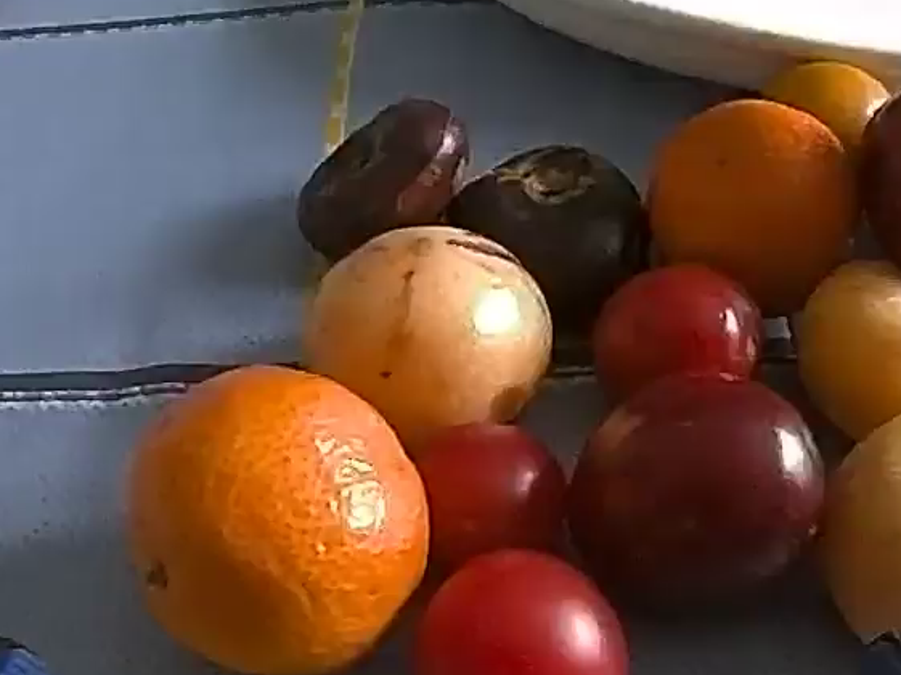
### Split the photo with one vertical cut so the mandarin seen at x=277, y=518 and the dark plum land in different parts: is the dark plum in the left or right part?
right

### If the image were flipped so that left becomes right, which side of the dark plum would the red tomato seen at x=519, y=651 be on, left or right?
right

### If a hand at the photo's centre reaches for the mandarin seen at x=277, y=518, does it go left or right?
left

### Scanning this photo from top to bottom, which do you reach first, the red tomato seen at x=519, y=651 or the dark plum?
the dark plum

